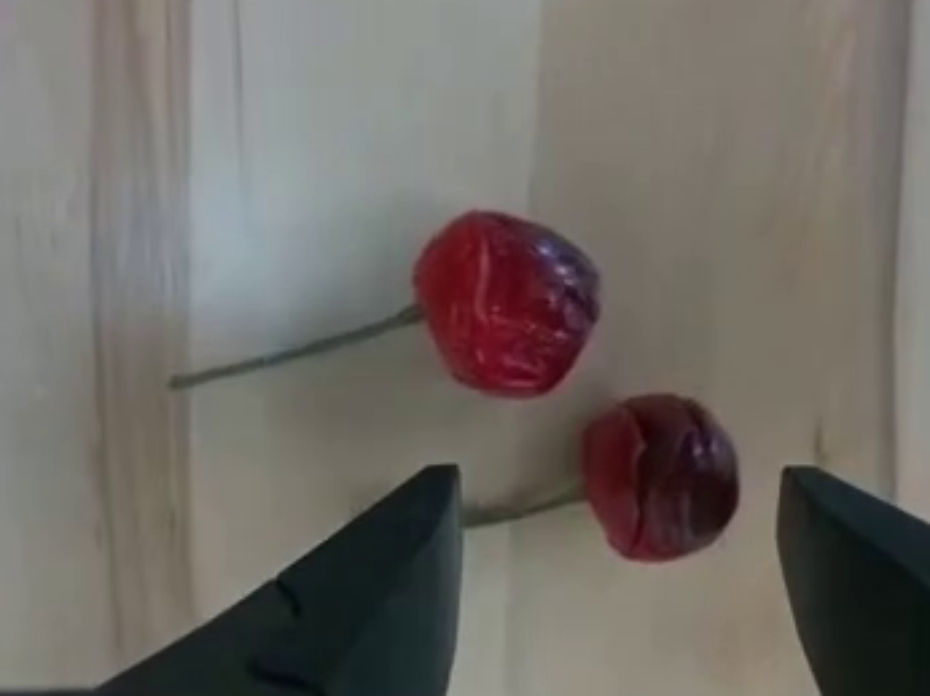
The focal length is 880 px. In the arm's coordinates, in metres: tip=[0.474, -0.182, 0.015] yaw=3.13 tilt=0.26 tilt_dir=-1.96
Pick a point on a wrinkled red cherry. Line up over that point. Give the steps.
Wrinkled red cherry: pixel (657, 447)
Spot straight below the gripper: (645, 498)
Gap right in the image ≈ 0.002 m
Gap up in the image ≈ 0.007 m
Image right, in the arm's axes = (cos(yaw), sin(yaw)) = (cos(3.13), sin(3.13)) = (-1.000, 0.012)
Image up, in the arm's axes = (-sin(yaw), cos(yaw)) = (-0.012, -1.000)
Move = gap right × image right + gap up × image up = 0.002 × (-1.000, 0.012) + 0.007 × (-0.012, -1.000) = (-0.002, -0.007) m
Target = tip + move = (0.474, -0.182) + (-0.002, -0.007) = (0.472, -0.189) m
Distance to move = √((-0.002)² + (-0.007)²) = 0.007 m
Lined up before moving (within 0.02 m)? 0.007 < 0.02, so yes
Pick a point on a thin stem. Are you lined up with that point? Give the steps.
Thin stem: pixel (393, 321)
Spot straight below the gripper: (645, 498)
Gap right in the image ≈ -0.032 m
Gap up in the image ≈ 0.022 m
Image right, in the arm's axes = (cos(yaw), sin(yaw)) = (cos(3.13), sin(3.13)) = (-1.000, 0.012)
Image up, in the arm's axes = (-sin(yaw), cos(yaw)) = (-0.012, -1.000)
Move = gap right × image right + gap up × image up = -0.032 × (-1.000, 0.012) + 0.022 × (-0.012, -1.000) = (0.032, -0.022) m
Target = tip + move = (0.474, -0.182) + (0.032, -0.022) = (0.506, -0.204) m
Distance to move = √(0.032² + (-0.022)²) = 0.039 m
Lined up (within 0.02 m)? 0.039 ≥ 0.02, so no
